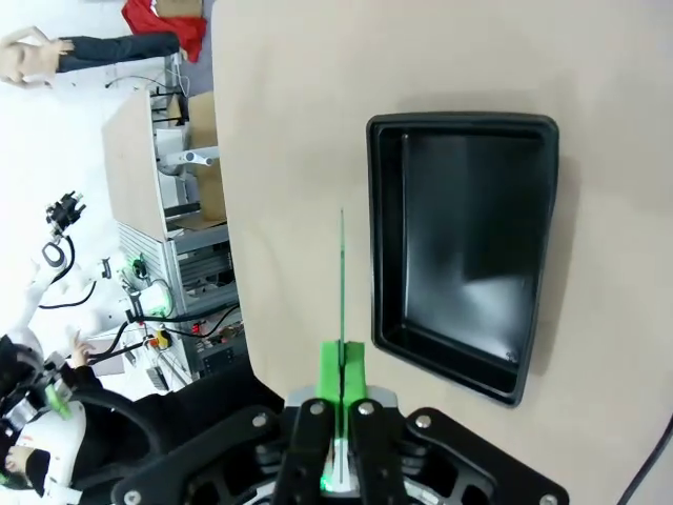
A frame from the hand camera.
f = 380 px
Q1. Determine the distance from the surface at (476, 448) to the surface at (226, 45). Measure in mm.
A1. 508

Q2. In three-dimensional space, how far apart are the surface at (324, 63) and the surface at (394, 409)? Measure in mm.
A2. 310

Q3. How far is the surface at (324, 63) from me, looking through this camera? Measure in mm.
A3. 315

Q4. In three-dimensional space, how far apart are the surface at (354, 71) and the surface at (490, 421)? Measure in mm.
A4. 319

Q5. So how far away from us is the surface at (105, 56) in this picture? Measure in mm.
A5. 1890

Q6. Is the surface at (354, 71) at less than 600 mm from the camera?
A6. Yes

Q7. What depth would a depth sensor at the camera report for the surface at (476, 448)? Measure in mm.
A7. 85

